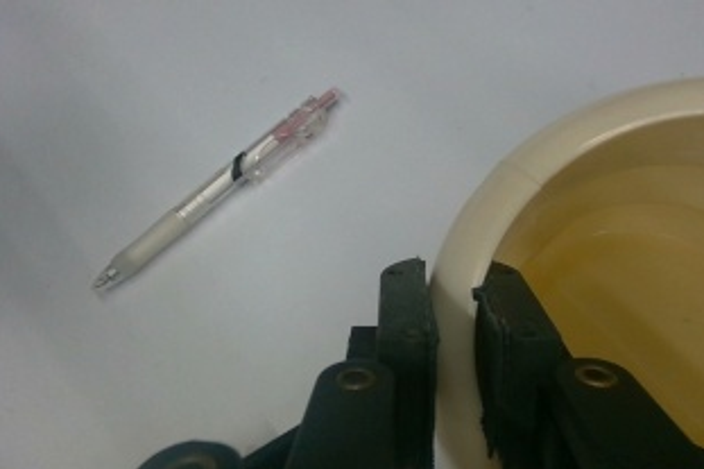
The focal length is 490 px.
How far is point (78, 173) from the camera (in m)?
0.26
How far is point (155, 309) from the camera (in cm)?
23.2
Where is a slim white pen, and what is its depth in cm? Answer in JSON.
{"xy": [252, 164], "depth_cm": 23.3}
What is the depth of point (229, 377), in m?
0.22
